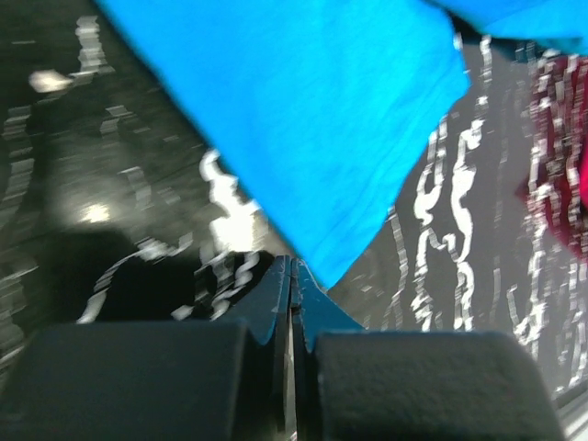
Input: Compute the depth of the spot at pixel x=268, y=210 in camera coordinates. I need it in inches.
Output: I'd say 5.8 in.
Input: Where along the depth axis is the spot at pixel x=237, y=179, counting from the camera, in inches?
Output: The depth is 5.5 in.
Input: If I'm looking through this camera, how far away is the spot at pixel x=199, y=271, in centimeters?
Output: Estimated at 13.2 cm.
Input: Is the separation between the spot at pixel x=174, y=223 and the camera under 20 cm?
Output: Yes.
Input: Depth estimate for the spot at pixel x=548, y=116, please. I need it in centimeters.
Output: Its depth is about 32.3 cm.
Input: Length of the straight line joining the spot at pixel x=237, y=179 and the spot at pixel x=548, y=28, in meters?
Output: 0.281 m or so.
